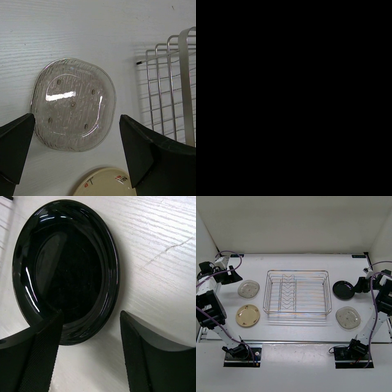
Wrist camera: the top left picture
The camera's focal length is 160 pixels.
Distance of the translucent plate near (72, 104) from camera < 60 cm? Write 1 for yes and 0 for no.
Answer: 1
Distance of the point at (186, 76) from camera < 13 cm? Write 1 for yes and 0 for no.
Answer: 0
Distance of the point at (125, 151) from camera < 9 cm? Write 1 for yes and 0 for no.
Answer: 0
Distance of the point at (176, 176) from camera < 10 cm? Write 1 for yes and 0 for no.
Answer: 1
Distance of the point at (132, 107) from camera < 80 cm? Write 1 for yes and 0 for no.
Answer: 1
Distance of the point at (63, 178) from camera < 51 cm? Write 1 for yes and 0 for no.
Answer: 1
